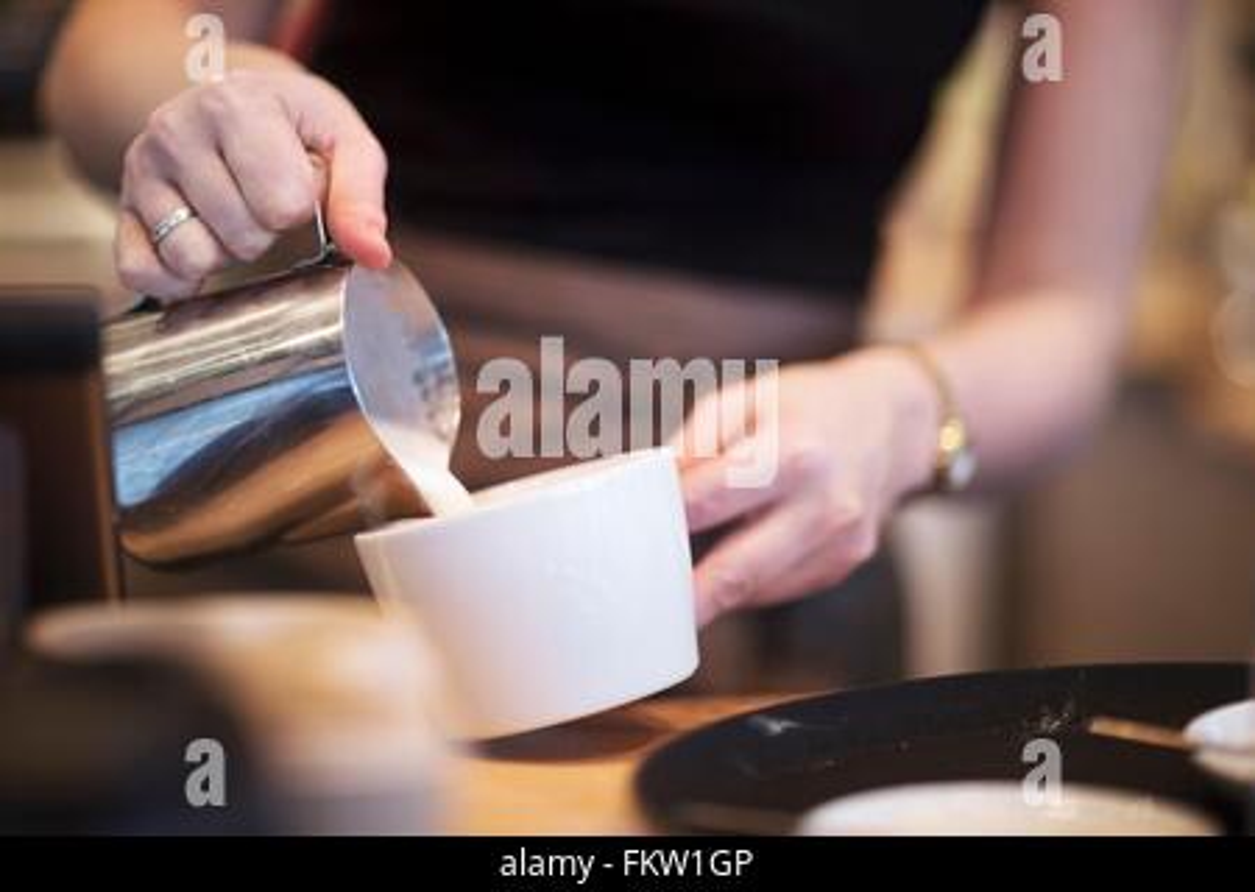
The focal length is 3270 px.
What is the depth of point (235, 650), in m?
0.894
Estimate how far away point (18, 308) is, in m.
0.976
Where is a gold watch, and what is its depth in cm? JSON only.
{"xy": [949, 430], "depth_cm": 119.2}
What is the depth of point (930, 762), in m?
0.952
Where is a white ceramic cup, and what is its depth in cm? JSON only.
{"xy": [550, 592], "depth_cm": 96.1}
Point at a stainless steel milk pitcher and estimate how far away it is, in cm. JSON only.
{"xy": [271, 408], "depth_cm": 96.1}
